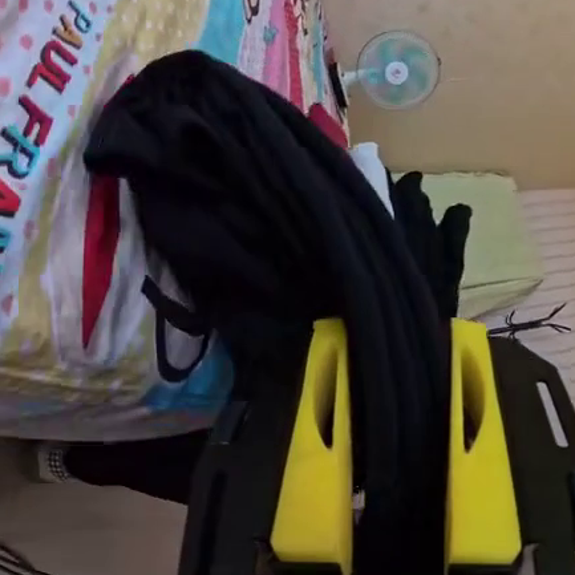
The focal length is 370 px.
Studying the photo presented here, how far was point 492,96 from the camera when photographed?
191.2 centimetres

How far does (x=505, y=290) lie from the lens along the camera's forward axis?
243.2 cm

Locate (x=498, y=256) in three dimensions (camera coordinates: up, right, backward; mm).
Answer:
(258, 1516, -2434)

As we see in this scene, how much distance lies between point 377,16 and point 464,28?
1.483ft

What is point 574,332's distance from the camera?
2.25 meters

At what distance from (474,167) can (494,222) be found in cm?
46.0

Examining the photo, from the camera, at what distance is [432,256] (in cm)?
70.1

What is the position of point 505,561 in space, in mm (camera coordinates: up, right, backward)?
(-49, 35, -46)

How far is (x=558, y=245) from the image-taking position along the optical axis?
2.53 metres

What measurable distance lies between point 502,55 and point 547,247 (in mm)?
1697

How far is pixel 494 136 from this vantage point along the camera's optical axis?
2.23 metres

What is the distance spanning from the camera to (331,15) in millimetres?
1528

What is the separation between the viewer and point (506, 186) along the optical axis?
2.59m

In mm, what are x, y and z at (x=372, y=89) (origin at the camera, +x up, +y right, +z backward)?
(939, 342, -1621)

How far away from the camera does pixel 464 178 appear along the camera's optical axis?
260.5 cm
